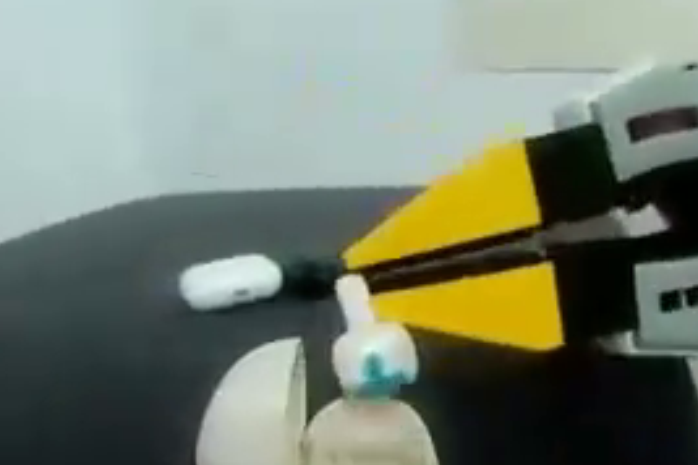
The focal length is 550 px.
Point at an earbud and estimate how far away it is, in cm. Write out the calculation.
Location: (377, 364)
Opposite edges: (338, 336), (411, 336)
Apparent size = 411 − 338 = 73 px
Physical size ≈ 1.7 cm
Distance from the camera = focal length × physical size ÷ apparent size = 550 × 1.7 ÷ 73 = 12.8 cm
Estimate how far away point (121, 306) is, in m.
0.322
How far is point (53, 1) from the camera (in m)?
0.589
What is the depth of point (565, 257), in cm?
12.8
